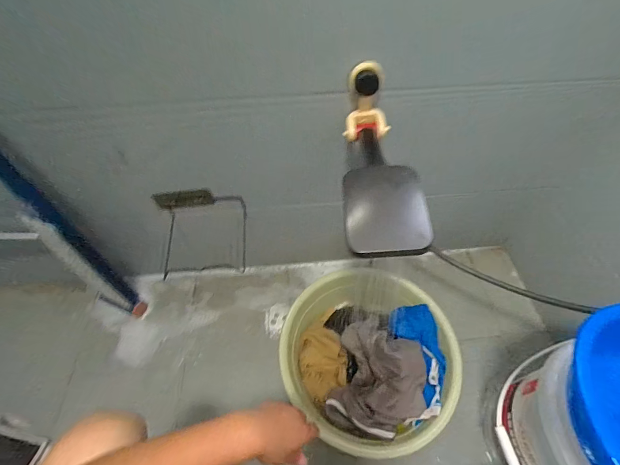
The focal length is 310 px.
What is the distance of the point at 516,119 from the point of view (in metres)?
0.755

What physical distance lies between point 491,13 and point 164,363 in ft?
3.729

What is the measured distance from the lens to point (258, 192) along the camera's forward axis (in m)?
0.741

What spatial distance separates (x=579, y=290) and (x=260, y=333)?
2.663ft

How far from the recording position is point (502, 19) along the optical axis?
0.689 m

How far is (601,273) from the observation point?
0.700 meters

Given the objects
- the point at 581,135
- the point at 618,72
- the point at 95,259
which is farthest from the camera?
the point at 95,259

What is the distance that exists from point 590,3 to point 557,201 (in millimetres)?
394

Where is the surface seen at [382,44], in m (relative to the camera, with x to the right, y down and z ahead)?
(0.178, -0.463, 0.776)

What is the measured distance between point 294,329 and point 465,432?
18.41 inches

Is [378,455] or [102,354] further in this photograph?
[102,354]

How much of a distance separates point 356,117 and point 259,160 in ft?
0.885

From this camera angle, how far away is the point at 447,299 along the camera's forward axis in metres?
0.975

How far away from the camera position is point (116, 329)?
2.772 ft

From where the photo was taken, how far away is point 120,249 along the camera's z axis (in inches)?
32.22

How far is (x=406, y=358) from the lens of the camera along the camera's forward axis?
2.166 feet

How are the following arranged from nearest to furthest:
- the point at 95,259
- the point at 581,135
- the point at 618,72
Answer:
the point at 618,72 → the point at 581,135 → the point at 95,259

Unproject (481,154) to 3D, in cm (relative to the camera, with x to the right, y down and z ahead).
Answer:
(45.4, -20.6, 83.1)

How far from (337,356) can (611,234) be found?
64.7 cm

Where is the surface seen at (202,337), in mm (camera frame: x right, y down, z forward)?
(-299, 291, 874)

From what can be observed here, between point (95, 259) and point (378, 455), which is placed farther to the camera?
point (95, 259)

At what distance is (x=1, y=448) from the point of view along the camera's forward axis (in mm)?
703

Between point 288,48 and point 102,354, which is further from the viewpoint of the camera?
point 102,354
